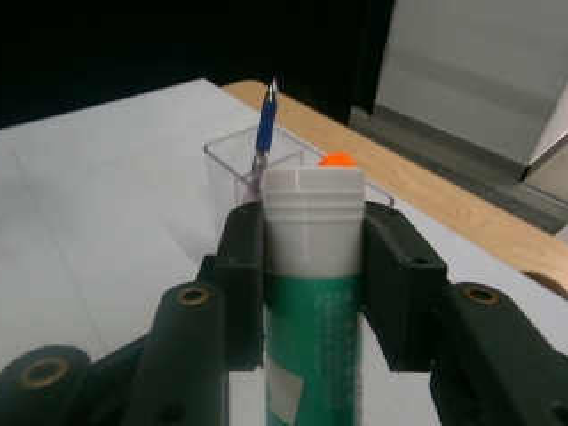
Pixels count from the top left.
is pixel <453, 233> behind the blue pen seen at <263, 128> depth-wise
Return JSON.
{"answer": true}
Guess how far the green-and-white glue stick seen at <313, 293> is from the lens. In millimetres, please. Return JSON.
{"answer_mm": 89}
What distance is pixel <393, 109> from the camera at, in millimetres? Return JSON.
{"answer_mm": 1901}
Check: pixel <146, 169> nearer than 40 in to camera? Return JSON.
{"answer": true}
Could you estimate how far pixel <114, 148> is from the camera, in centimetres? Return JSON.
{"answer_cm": 46.2}
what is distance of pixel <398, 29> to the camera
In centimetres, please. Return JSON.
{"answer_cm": 170.0}
